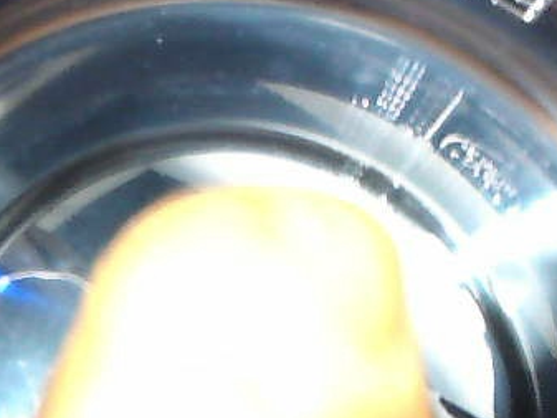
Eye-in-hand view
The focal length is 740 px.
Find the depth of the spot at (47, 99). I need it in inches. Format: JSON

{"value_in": 6.0}

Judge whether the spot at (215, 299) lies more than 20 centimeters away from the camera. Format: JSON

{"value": false}

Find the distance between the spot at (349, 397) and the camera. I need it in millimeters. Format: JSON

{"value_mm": 97}

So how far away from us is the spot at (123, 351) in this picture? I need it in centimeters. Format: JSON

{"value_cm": 9.6}

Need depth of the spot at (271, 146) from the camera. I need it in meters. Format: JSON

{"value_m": 0.170}

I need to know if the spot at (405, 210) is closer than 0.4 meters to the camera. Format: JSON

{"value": true}

